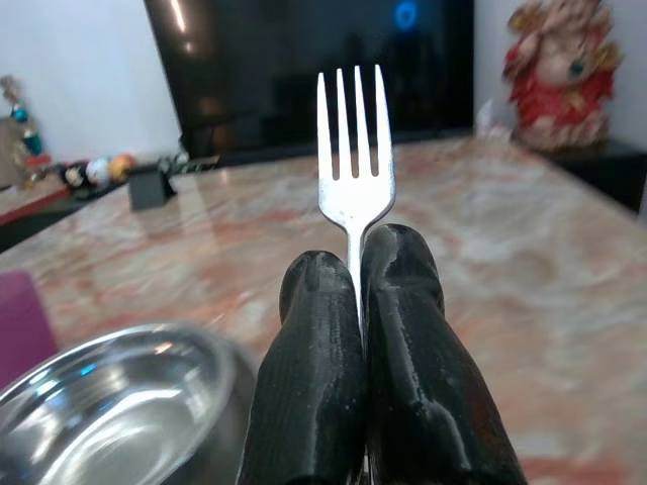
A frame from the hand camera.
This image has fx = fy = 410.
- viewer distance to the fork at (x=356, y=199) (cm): 11.5
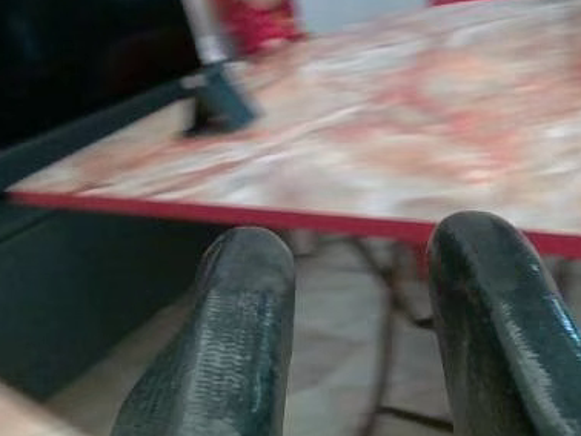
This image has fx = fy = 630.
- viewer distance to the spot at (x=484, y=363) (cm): 6.9
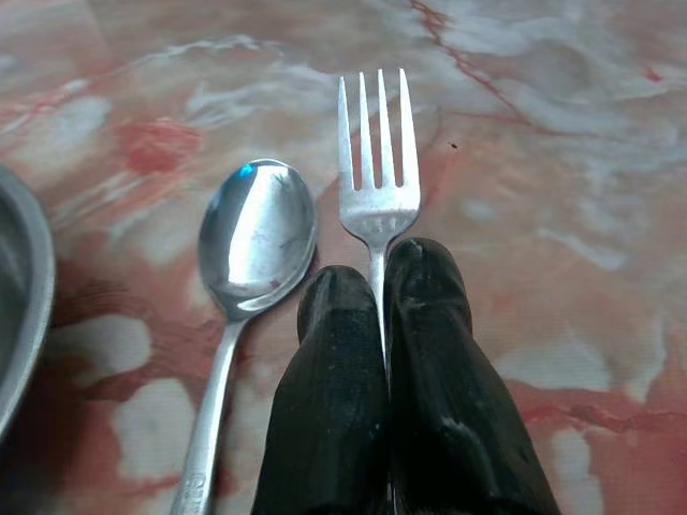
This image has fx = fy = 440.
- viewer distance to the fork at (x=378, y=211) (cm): 12.3
